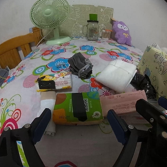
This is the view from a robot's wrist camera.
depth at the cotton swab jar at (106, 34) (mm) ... 472
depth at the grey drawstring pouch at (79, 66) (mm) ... 174
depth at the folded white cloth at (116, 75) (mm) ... 159
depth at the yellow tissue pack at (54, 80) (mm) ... 148
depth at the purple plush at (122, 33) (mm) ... 413
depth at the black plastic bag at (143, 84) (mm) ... 140
